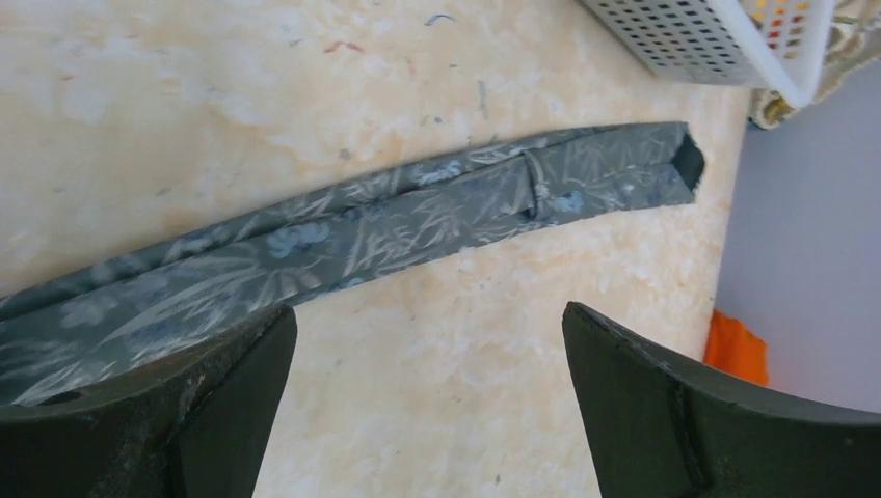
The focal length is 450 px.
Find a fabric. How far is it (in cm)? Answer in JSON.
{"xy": [102, 321], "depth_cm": 17.1}
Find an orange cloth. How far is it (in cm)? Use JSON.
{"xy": [736, 348], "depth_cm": 47.1}
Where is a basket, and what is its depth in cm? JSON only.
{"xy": [711, 42], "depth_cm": 30.1}
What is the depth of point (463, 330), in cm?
29.1
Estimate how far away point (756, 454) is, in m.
0.061
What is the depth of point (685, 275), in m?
0.453
